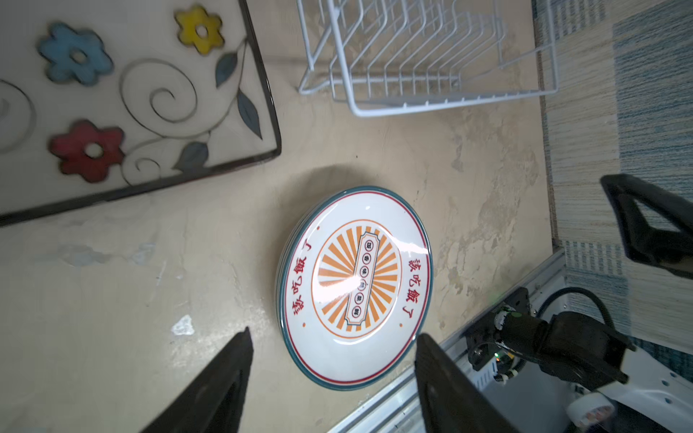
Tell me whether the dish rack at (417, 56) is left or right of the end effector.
right
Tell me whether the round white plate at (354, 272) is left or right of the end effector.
right
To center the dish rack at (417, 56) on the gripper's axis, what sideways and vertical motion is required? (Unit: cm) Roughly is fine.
right: 12cm, up: 12cm
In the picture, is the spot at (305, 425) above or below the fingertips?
below
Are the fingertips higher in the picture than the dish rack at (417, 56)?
no
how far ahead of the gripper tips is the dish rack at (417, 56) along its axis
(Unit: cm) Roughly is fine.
33cm
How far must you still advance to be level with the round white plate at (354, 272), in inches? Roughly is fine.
6in
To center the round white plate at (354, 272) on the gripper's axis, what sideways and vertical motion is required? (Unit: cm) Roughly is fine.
right: 2cm, down: 10cm
